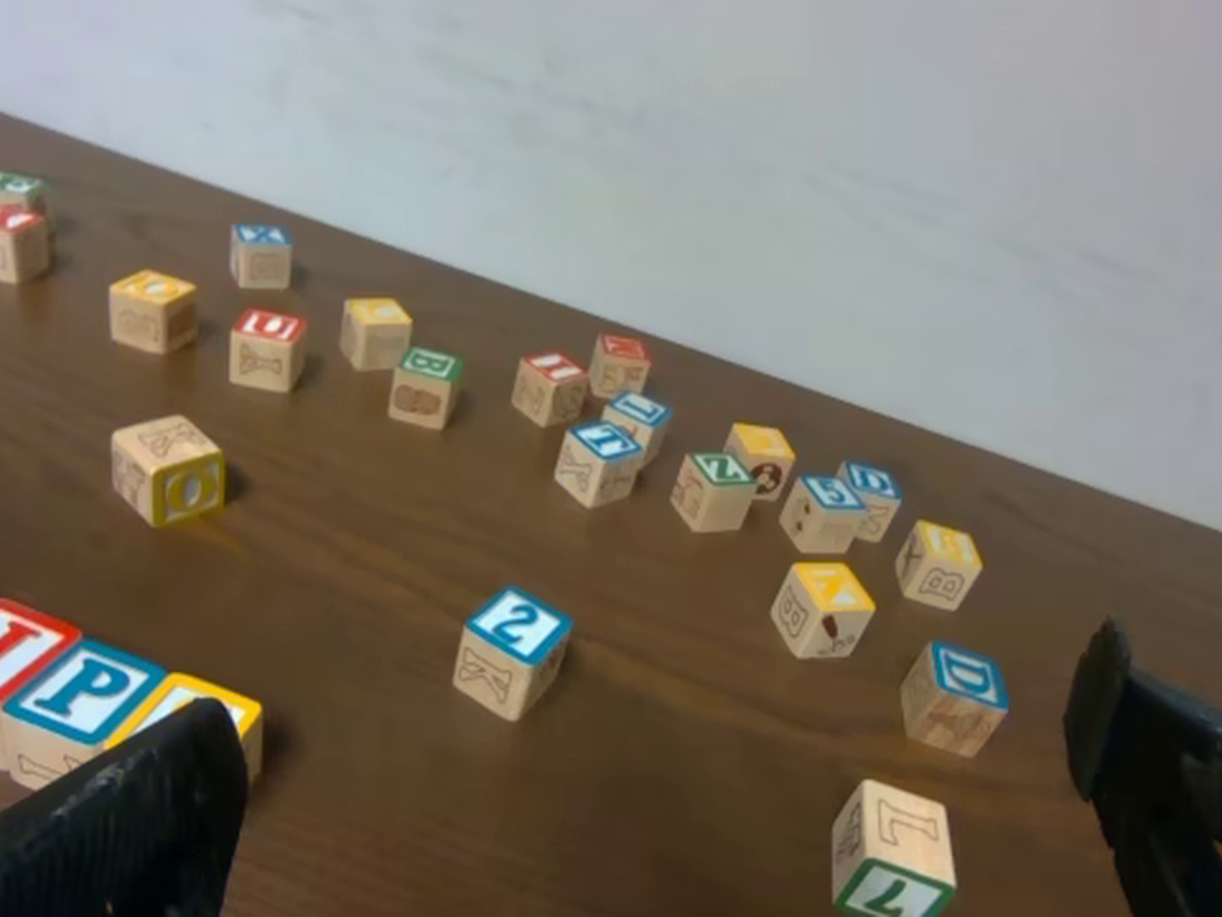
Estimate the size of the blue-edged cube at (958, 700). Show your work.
Physical size ≈ 4.2 cm
Opposite edges: (903, 682), (1005, 716)
Apparent size = sqrt((1005 - 903)^2 + (716 - 682)^2) = 108 px
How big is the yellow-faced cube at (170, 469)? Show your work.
Physical size ≈ 4.1 cm
Opposite edges: (116, 483), (222, 457)
Apparent size = sqrt((222 - 116)^2 + (483 - 457)^2) = 109 px
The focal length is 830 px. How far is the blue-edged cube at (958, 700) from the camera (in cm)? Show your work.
Depth = focal length * physical size / apparent size = 830 * 4.2 / 108 = 32.3 cm
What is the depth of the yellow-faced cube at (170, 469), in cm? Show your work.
Depth = focal length * physical size / apparent size = 830 * 4.1 / 109 = 31.2 cm
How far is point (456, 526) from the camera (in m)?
0.379
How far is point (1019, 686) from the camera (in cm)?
39.4
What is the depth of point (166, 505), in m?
0.325
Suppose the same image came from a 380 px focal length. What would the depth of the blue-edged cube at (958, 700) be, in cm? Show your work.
Depth = focal length * physical size / apparent size = 380 * 4.2 / 108 = 14.8 cm
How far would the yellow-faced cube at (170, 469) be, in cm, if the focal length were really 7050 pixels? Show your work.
Depth = focal length * physical size / apparent size = 7050 * 4.1 / 109 = 265.2 cm
